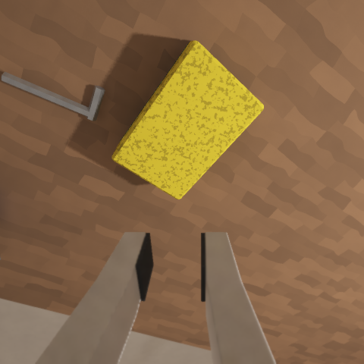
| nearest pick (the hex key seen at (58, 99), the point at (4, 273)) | the hex key seen at (58, 99) |
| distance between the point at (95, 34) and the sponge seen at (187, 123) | 8.5 cm |
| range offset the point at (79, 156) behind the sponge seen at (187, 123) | 4.5 cm |
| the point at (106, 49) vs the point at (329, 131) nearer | the point at (106, 49) |
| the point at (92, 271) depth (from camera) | 28.1 cm |
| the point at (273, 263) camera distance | 28.6 cm |
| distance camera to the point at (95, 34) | 16.1 cm |
